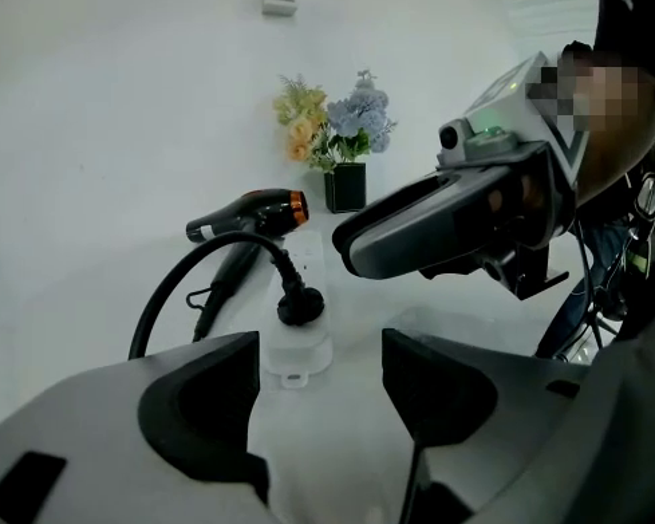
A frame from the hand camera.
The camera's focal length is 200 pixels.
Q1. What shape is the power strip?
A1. It is a long, narrow rectangle with rounded corners.

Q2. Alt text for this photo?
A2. A gripper reaches over a white table with a power strip, a hair dryer and a vase of flowers.

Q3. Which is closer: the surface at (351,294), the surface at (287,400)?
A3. the surface at (287,400)

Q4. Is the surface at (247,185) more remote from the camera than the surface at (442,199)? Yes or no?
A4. yes

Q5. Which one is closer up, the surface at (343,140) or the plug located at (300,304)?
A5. the plug located at (300,304)

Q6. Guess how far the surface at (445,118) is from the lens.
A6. ~641 mm

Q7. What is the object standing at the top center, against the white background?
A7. It is a dark vase holding yellow, orange and blue flowers.

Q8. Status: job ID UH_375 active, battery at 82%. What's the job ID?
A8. UH_375

